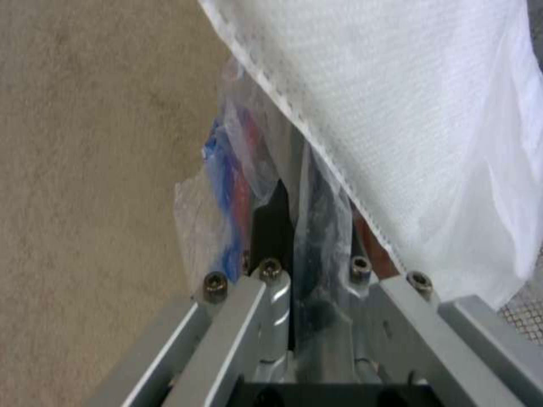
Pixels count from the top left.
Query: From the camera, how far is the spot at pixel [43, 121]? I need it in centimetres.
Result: roughly 39 cm
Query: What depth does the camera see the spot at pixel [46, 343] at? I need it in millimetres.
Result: roughly 382 mm
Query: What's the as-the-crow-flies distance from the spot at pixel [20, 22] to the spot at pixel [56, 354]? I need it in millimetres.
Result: roughly 358 mm
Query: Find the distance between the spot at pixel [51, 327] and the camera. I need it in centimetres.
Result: roughly 38 cm
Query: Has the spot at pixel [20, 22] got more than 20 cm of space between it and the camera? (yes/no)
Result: yes
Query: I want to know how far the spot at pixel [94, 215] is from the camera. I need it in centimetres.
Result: roughly 40 cm
